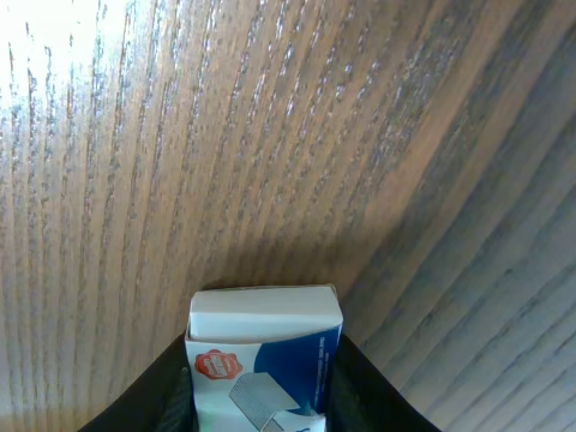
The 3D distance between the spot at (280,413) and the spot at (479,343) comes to 5.7 cm.
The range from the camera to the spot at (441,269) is 8.9 cm.
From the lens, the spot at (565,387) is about 11.9 cm away.
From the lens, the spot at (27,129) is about 6.3 cm away.
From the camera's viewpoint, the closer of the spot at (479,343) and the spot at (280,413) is the spot at (280,413).
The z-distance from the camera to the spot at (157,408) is 6.1 cm.
